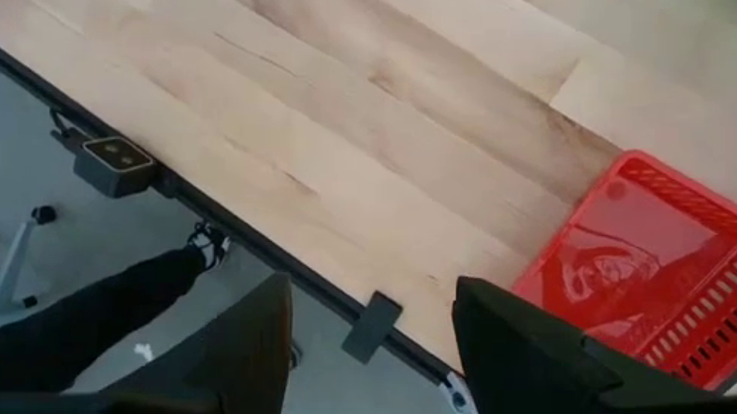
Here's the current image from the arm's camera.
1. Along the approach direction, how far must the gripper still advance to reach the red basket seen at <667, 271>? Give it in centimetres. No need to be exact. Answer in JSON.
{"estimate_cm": 18}
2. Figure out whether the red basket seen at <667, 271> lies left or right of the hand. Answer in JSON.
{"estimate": "right"}
